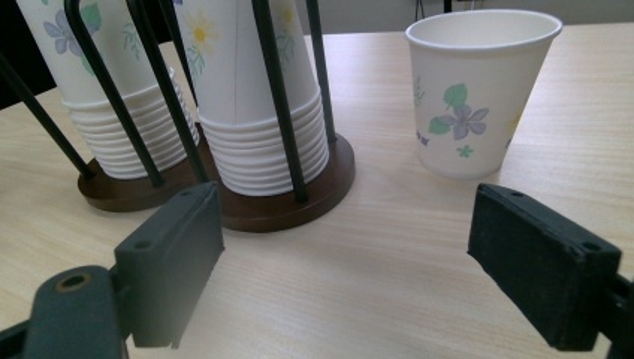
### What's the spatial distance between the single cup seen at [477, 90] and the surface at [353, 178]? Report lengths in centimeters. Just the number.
9

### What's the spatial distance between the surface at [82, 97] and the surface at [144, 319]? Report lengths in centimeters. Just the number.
18

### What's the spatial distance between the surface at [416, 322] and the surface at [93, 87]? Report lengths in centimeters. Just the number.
21

